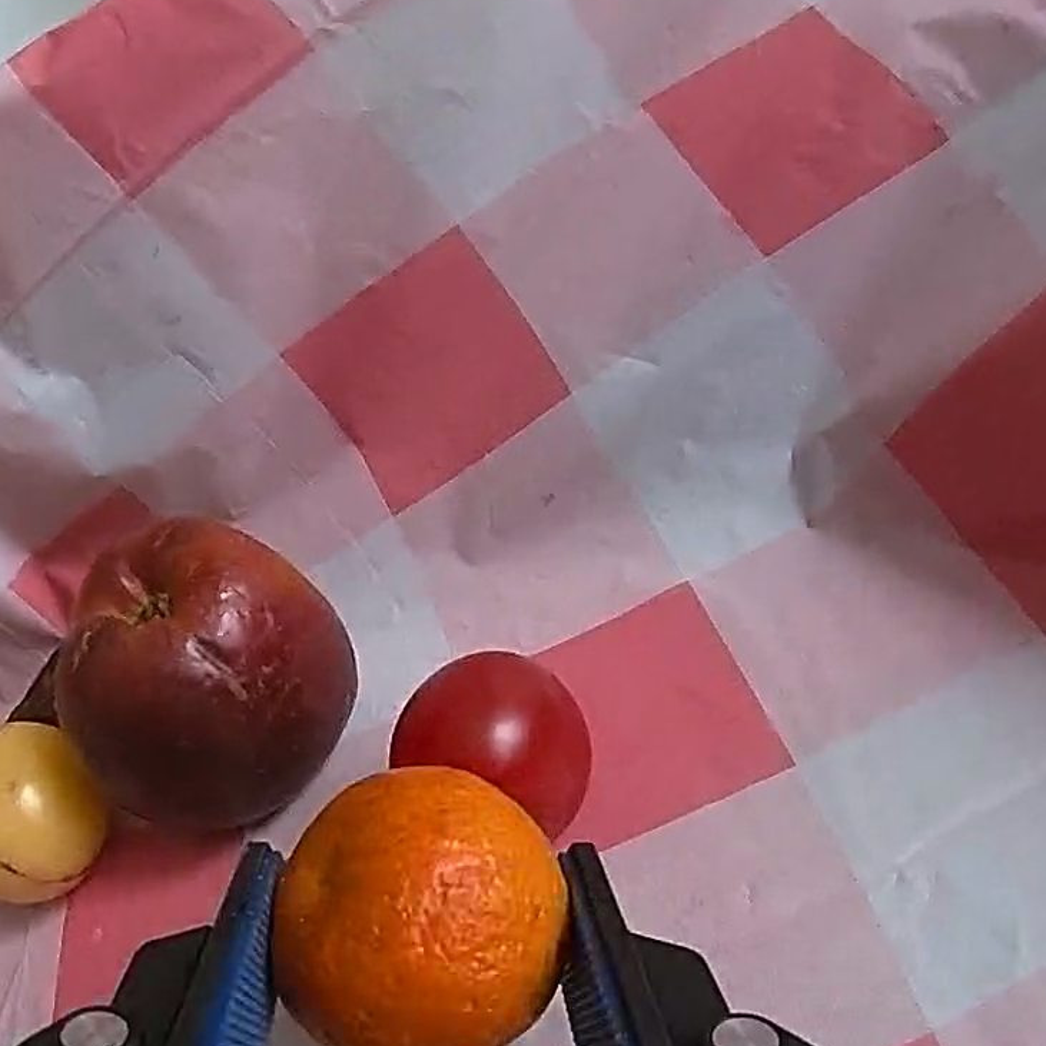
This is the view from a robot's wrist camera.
Q: distance between the orange at x=415, y=946 and the cloth at x=925, y=281? No need to be exact. -> The 3D distance between the orange at x=415, y=946 and the cloth at x=925, y=281 comes to 16 cm.
Not the length, the width: how wide is the big red apple? No need to be exact. -> The width of the big red apple is 6 cm.
